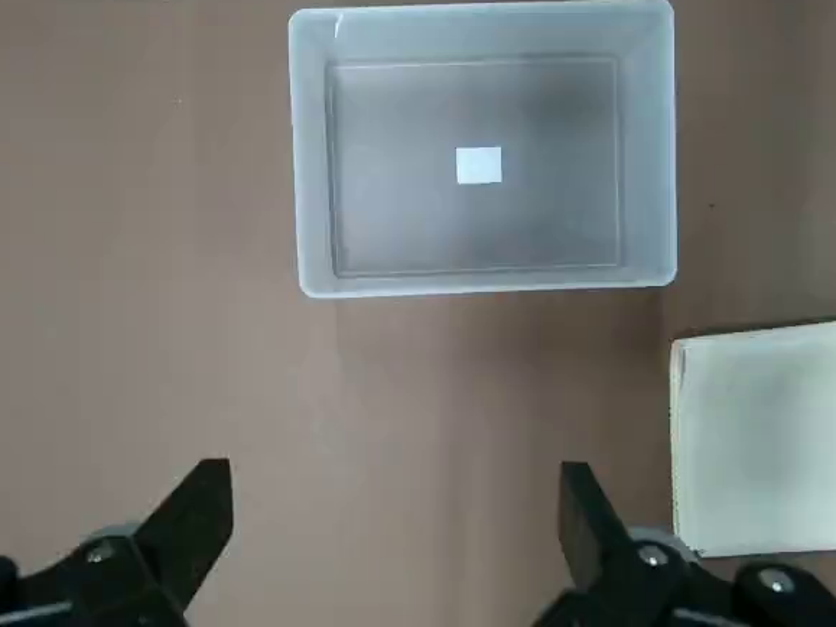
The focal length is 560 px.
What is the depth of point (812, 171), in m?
0.568
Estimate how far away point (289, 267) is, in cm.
57.3
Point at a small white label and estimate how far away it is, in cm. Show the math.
Location: (478, 165)
Opposite edges: (456, 166), (500, 166)
Size in pixels = 500 - 456 = 44 px
Physical size ~ 4.4 cm
Depth = focal length * physical size / size in pixels = 560 * 4.4 / 44 = 56.0 cm
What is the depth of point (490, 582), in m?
0.592
